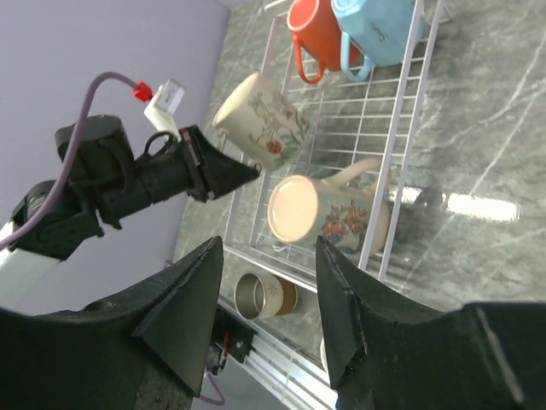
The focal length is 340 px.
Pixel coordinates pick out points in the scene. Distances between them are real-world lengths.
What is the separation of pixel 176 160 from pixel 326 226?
20.6cm

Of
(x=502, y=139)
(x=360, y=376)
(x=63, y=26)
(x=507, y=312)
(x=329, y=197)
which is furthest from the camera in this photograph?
(x=63, y=26)

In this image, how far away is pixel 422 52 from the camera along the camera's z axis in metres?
0.481

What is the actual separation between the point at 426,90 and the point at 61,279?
82.3 cm

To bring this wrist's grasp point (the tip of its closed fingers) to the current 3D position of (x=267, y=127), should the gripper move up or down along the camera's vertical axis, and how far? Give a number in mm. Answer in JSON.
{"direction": "up", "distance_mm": 120}

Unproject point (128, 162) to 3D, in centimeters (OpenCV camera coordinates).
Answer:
(-16.9, -4.5, 37.3)

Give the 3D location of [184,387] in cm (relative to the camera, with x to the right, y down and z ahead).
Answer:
(-2.7, 5.1, 9.3)

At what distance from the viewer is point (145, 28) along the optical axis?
77.9 cm

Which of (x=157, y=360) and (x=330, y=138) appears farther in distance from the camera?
(x=330, y=138)

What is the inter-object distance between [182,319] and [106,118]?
0.341 m

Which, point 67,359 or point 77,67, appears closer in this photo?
point 67,359

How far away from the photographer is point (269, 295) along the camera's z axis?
1.715 feet

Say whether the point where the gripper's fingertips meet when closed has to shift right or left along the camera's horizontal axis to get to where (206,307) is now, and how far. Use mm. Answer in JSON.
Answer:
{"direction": "left", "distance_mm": 20}

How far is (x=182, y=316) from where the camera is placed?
0.298ft

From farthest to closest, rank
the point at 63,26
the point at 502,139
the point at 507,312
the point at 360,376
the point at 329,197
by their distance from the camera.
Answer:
1. the point at 63,26
2. the point at 502,139
3. the point at 329,197
4. the point at 360,376
5. the point at 507,312

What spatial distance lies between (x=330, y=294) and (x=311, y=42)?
1.477ft

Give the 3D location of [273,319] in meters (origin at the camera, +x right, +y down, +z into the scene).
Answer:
(-0.011, 0.210, 0.608)

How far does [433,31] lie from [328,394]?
0.529 metres

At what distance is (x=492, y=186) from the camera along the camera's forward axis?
1.294ft

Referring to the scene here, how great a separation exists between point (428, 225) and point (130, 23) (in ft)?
2.501

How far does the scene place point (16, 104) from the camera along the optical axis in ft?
2.118

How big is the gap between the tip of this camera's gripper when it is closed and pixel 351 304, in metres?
0.076

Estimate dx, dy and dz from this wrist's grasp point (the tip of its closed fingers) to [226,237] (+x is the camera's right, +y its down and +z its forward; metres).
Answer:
(-0.084, 0.040, 0.413)

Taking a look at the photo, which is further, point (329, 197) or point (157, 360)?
point (329, 197)

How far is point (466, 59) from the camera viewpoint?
0.440 metres

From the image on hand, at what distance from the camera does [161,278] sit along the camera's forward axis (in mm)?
96

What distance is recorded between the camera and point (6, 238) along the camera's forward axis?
347 millimetres
